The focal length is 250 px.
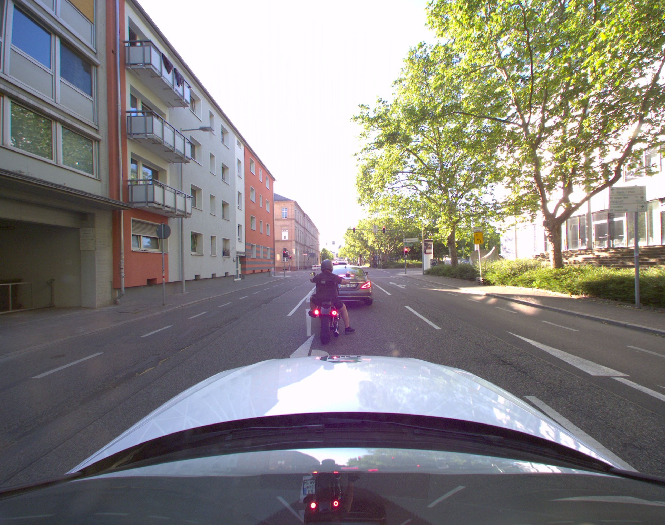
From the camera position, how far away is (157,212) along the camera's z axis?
11352 mm

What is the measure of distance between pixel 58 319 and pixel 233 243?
1291 cm

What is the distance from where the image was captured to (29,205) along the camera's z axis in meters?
7.45

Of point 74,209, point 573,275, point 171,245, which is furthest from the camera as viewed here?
point 171,245

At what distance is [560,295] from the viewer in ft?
31.9

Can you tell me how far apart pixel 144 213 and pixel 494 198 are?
73.8 feet

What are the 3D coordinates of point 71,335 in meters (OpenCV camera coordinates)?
(-6.34, 1.77, 5.95)

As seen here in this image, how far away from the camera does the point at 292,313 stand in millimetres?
7717

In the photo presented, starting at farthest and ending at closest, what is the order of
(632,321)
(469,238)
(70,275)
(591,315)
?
(469,238)
(70,275)
(591,315)
(632,321)

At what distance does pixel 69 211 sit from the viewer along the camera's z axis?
8.55 meters

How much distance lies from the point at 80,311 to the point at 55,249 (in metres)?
2.73

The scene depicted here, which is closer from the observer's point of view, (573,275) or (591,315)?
(591,315)

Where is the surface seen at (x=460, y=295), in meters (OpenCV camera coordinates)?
(5.48, 1.54, 11.08)

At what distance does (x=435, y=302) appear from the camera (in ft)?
30.1

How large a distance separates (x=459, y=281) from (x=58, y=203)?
64.6 feet

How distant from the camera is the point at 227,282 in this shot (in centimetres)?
1902

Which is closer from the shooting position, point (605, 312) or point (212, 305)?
point (605, 312)

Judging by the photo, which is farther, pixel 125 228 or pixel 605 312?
pixel 125 228

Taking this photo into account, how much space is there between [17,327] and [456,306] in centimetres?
1236

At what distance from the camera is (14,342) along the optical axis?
532 cm

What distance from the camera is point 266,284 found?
62.2 ft

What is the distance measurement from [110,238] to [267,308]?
6622 mm

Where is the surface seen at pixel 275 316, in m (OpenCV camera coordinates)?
(-1.82, 1.62, 7.35)
